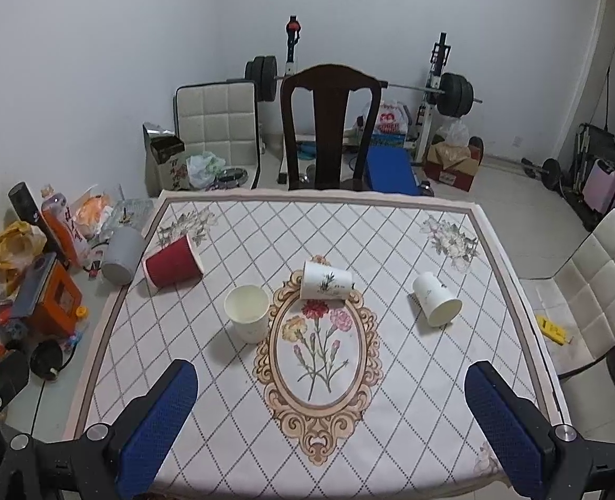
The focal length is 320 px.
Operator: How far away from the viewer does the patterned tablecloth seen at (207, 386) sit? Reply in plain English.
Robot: The camera's distance to the patterned tablecloth seen at (207, 386) comes out to 0.491 metres.
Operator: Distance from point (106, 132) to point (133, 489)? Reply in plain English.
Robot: The vector from point (133, 489) to point (106, 132) has a length of 1.160 metres.
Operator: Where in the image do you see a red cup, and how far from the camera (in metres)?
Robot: (173, 261), 0.603 metres
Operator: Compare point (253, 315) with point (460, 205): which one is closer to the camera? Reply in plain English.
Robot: From the camera's viewpoint, the closer of point (253, 315) and point (460, 205) is point (253, 315).
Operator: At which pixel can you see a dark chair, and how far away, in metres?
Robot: (330, 124), 1.349 metres
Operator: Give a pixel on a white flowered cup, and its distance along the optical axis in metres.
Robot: (325, 280), 0.583 metres
